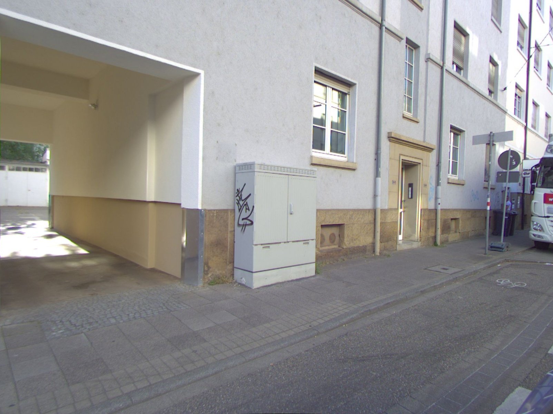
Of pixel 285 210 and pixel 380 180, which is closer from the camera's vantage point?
pixel 285 210

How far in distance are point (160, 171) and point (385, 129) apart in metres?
5.51

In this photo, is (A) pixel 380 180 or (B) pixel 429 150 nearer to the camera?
(A) pixel 380 180

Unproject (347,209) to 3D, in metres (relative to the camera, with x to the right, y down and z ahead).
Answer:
(1.57, 0.05, 7.51)

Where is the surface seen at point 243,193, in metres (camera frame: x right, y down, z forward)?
(-0.50, -0.20, 5.26)

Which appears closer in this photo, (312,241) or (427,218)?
(312,241)

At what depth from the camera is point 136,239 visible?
22.4 ft

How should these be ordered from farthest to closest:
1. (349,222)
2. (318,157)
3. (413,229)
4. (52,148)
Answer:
(52,148)
(413,229)
(349,222)
(318,157)

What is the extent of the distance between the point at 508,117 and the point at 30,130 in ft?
64.2

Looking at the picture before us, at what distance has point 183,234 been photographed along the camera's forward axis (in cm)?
545

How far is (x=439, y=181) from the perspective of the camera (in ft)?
34.9

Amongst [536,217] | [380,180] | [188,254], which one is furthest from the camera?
[536,217]

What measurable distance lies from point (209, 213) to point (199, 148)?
946 mm

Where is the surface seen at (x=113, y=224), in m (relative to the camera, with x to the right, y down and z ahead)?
(-3.69, 0.38, 7.87)

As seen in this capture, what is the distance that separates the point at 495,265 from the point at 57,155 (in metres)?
13.6

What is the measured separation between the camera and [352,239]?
25.2ft

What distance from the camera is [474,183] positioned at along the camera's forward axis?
12844 mm

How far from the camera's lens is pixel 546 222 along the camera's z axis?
10490mm

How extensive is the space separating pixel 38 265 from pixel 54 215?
7631 mm

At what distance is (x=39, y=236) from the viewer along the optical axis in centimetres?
1006

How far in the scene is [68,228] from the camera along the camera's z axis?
36.5ft

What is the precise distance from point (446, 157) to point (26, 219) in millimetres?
17600

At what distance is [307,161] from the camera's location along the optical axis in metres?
6.63
